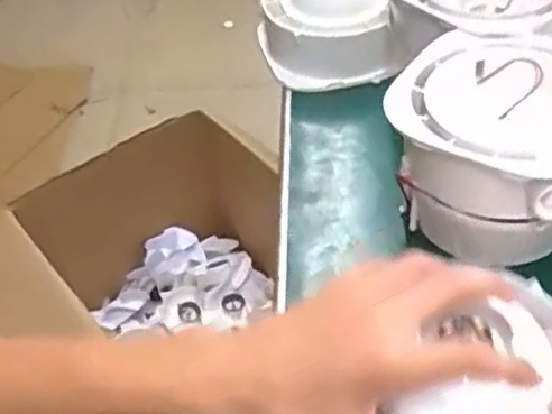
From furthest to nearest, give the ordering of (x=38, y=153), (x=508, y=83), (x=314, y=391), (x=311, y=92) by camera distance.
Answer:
(x=38, y=153), (x=311, y=92), (x=508, y=83), (x=314, y=391)

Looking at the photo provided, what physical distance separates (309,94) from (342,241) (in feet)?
0.595

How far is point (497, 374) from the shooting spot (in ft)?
1.199

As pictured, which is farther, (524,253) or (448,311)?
(524,253)

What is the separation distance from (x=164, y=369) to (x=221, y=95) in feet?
5.203

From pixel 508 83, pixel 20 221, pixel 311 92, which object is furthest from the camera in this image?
pixel 20 221

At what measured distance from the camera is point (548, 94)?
491mm

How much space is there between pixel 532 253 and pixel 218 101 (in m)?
1.457

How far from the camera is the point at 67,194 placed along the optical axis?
1154mm

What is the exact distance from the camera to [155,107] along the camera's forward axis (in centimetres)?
191.4

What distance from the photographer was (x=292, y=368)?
1.202ft

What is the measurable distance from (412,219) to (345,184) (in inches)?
2.94

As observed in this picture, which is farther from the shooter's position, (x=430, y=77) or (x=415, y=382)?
(x=430, y=77)

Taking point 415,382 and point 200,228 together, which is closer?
point 415,382

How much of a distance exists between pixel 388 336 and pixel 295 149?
0.278 meters

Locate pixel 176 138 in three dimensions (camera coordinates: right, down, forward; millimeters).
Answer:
(-156, -107, 1194)

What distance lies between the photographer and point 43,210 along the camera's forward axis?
1.136m

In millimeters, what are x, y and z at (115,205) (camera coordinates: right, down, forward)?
(-251, -2, 1180)

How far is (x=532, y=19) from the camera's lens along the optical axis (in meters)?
0.537

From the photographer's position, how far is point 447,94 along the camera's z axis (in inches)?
19.65

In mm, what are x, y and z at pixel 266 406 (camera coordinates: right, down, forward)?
(-5, 99, 369)

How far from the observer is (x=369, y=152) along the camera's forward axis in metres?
0.608

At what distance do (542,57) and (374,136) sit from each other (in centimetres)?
16.3
